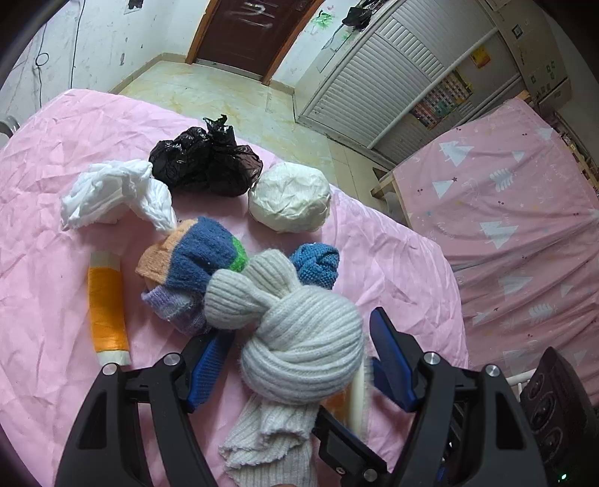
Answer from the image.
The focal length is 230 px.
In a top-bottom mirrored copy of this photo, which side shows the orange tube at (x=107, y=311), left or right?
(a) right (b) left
b
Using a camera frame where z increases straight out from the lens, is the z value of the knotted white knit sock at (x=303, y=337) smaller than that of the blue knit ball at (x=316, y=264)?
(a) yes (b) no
a
